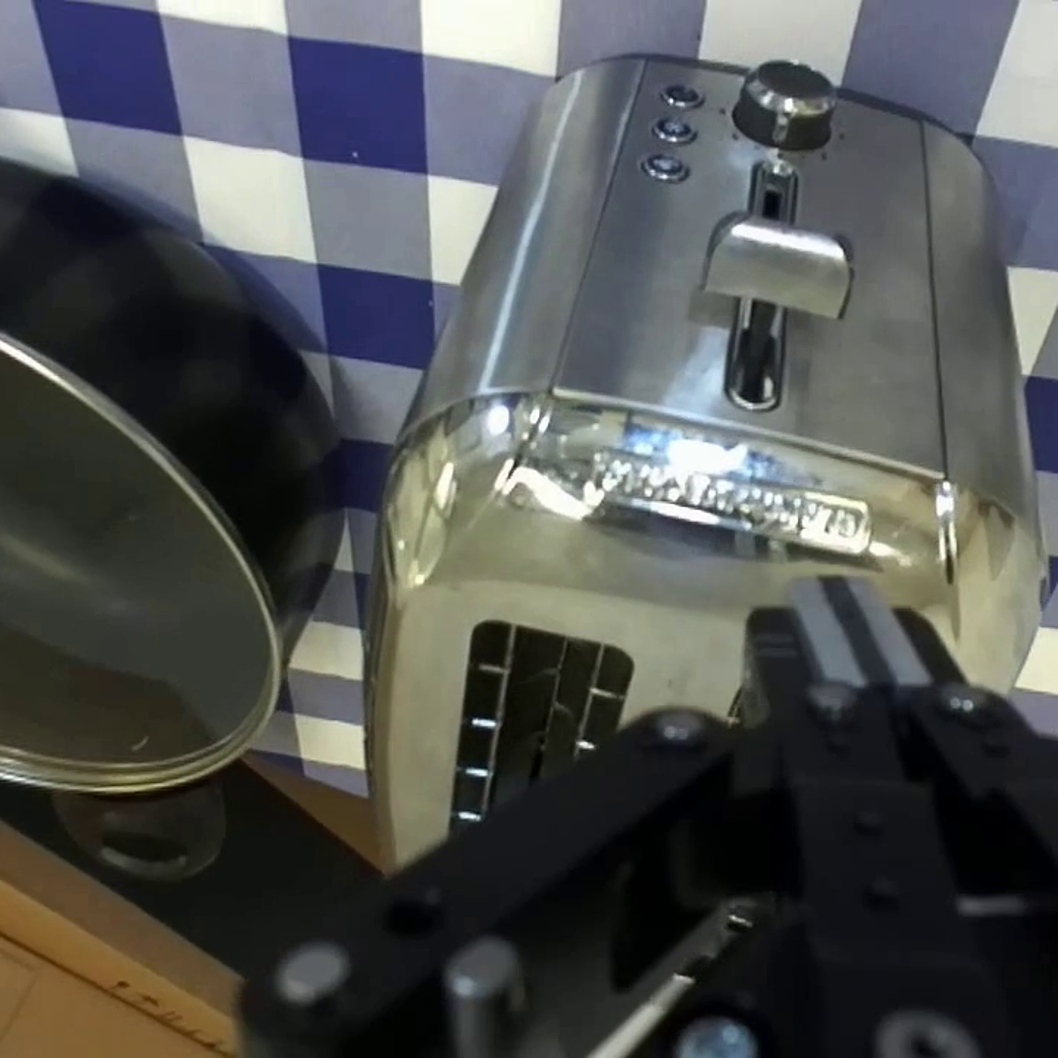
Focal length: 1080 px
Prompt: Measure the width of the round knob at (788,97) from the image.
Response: 24 millimeters.

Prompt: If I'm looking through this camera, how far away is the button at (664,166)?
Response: 272 millimeters.

